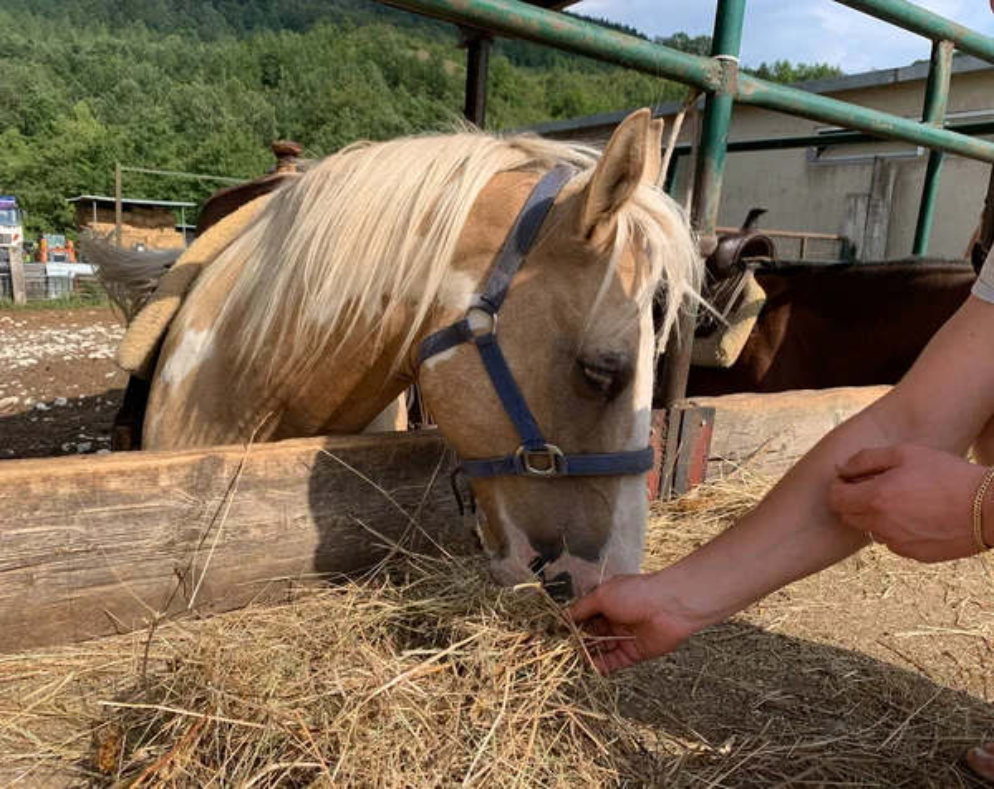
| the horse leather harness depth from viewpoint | 4.2 feet |
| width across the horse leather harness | 1.1 feet |
